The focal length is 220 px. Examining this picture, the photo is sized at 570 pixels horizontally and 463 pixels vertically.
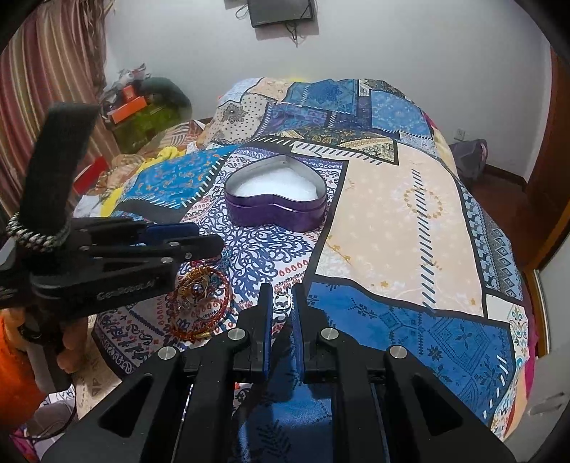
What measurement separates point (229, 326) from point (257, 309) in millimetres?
58

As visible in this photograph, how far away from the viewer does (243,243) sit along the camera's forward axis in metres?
0.199

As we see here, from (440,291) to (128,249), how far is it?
9.09 inches

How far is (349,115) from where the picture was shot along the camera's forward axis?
612mm

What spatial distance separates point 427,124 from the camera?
0.536 metres

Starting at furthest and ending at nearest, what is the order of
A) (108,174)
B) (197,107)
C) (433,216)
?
(197,107) > (108,174) > (433,216)

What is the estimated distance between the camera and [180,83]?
1383mm

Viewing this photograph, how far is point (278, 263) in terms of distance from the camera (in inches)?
6.89

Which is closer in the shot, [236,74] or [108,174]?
[108,174]

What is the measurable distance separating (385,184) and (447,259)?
12.5 cm

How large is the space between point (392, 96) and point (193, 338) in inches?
32.52

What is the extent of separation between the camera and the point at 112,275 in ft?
0.248

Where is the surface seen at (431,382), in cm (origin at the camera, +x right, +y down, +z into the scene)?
(4.7, 4.7, 4.6)

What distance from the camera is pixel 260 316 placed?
0.089 meters

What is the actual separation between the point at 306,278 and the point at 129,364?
15.0 cm

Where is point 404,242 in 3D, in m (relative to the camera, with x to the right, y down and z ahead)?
(0.116, 0.010, 0.194)

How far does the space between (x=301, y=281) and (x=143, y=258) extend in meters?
0.109

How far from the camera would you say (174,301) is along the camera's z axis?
0.526 feet

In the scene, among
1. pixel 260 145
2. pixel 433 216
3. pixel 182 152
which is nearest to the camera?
pixel 433 216

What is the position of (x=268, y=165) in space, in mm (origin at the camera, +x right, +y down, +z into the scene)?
(-18, -76, 247)

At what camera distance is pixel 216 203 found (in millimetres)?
245

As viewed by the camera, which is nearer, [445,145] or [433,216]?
[433,216]
